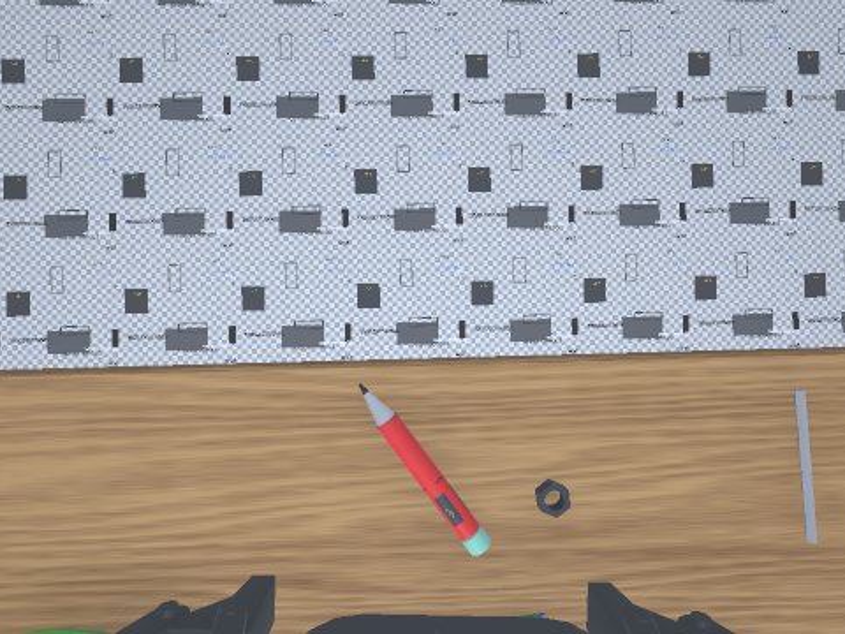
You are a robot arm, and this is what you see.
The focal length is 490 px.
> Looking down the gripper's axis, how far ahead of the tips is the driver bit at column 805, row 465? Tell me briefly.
Around 4.8in to go.
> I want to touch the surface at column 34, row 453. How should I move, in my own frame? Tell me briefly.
The move is 8.1in to the left, 0.4in up and 5.0in forward.
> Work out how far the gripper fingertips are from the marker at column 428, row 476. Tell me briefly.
Around 4.5in, I'd say.
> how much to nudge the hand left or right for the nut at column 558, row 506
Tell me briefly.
My estimate is 2.9in to the right.
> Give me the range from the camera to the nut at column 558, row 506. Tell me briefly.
Close to 10.4in.
